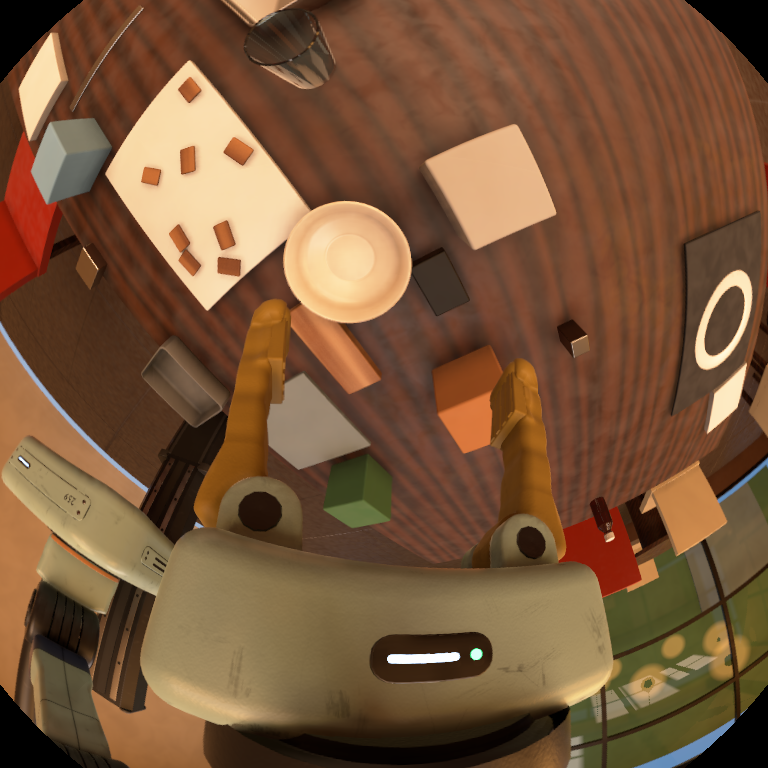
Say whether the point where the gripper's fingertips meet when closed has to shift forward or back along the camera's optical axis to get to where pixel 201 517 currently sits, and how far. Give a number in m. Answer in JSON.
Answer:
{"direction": "back", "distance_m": 0.083}

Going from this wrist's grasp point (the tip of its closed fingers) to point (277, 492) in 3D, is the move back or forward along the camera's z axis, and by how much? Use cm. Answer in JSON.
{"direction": "back", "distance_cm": 7.8}

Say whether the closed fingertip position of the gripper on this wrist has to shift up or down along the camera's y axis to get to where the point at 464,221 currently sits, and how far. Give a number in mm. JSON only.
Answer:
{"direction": "up", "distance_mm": 107}

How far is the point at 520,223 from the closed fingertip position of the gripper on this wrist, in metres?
0.155

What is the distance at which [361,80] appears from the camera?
0.536ft

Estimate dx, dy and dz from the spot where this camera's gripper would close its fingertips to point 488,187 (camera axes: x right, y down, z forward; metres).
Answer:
(0.069, -0.129, 0.037)

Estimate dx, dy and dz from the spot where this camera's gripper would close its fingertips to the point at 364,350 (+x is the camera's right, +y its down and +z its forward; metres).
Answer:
(-0.030, -0.025, 0.212)

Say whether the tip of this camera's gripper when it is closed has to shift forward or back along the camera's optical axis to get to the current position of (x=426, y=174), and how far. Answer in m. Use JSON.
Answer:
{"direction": "forward", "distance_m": 0.061}

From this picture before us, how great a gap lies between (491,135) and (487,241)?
85 mm

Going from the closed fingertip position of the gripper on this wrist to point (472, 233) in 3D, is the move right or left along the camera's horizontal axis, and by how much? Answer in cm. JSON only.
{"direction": "right", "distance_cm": 6.0}

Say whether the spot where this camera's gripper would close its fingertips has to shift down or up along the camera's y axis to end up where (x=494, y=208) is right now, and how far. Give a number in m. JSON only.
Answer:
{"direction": "up", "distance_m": 0.117}

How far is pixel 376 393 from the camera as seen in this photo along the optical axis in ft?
1.282

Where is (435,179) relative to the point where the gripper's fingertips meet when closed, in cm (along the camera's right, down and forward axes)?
(3.0, -13.2, 3.9)

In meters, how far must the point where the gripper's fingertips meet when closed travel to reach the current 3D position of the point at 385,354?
0.218

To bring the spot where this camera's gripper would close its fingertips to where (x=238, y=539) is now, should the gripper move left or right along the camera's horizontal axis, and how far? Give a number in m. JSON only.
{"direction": "left", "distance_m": 0.031}

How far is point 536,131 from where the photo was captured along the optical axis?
0.180 m

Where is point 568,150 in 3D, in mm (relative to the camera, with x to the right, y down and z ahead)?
(183, -232, 185)

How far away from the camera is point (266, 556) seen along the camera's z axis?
37 millimetres

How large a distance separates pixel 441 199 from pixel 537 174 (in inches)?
3.26

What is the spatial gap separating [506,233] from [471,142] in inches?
2.98
